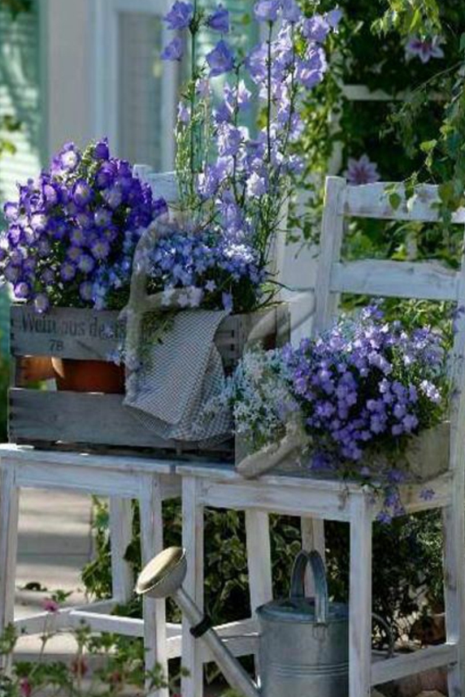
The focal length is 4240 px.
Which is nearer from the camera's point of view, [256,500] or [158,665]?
[158,665]

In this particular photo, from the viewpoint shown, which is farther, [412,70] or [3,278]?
[412,70]

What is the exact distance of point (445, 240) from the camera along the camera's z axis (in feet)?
36.2

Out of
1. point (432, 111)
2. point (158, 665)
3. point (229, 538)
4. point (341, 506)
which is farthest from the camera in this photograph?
point (432, 111)

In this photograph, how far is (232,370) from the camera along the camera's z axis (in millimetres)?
10055

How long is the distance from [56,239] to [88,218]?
0.09 meters

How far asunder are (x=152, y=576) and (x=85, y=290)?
1206mm

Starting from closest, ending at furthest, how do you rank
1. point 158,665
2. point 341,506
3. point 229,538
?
point 158,665 → point 341,506 → point 229,538

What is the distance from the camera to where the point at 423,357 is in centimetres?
980

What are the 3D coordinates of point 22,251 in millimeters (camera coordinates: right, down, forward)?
(-502, -232, 10139)

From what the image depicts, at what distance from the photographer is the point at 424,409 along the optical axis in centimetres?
971

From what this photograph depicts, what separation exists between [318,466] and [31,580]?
165 inches

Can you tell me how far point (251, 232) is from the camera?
10359 millimetres

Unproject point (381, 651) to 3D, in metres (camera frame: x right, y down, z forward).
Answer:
(0.39, 0.79, 11.01)

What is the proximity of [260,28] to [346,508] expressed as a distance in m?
6.40

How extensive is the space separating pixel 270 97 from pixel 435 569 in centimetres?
135

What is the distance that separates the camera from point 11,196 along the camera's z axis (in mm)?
21356

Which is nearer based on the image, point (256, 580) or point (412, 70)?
point (256, 580)

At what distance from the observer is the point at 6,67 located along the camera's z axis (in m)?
21.1

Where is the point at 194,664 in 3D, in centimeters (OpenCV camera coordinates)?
(-9, 75, 999)

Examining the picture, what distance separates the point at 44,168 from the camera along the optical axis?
2025cm

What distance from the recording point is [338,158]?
14.4 metres

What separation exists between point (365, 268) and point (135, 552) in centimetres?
114
